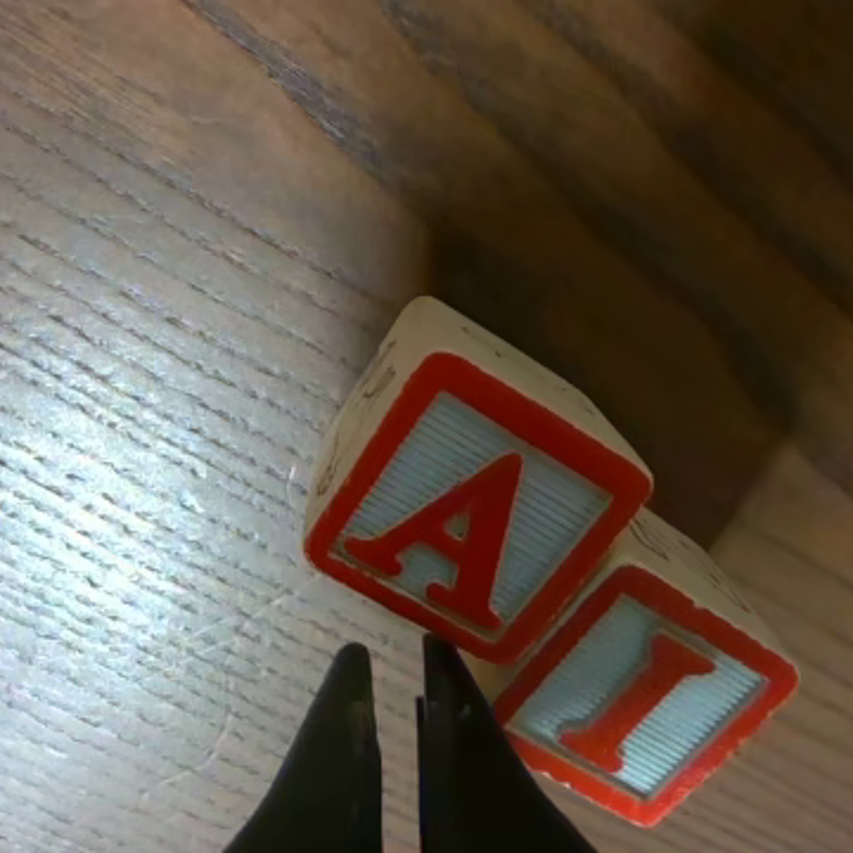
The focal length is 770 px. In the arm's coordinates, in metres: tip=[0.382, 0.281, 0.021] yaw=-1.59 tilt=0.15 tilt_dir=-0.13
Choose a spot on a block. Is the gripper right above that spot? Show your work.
Block: pixel (657, 676)
Going straight down, the gripper lands at: (371, 595)
Offset right in the image ≈ 0.033 m
Offset up in the image ≈ 0.006 m, ignoring height (the point only appears below the landing spot because of the viewpoint)
Image right, in the arm's axes = (cos(yaw), sin(yaw)) = (cos(-1.59), sin(-1.59)) = (-0.019, -1.000)
Image up, in the arm's axes = (-sin(yaw), cos(yaw)) = (1.000, -0.019)
Move = offset right * image right + offset up * image up = 0.033 * (-0.019, -1.000) + 0.006 * (1.000, -0.019) = (0.005, -0.033) m
Target = tip + move = (0.382, 0.281) + (0.005, -0.033) = (0.387, 0.248) m
Distance to move = sqrt(0.005^2 + (-0.033)^2) = 0.033 m
Lined up (within 0.02 m)? 0.033 >= 0.02, so no
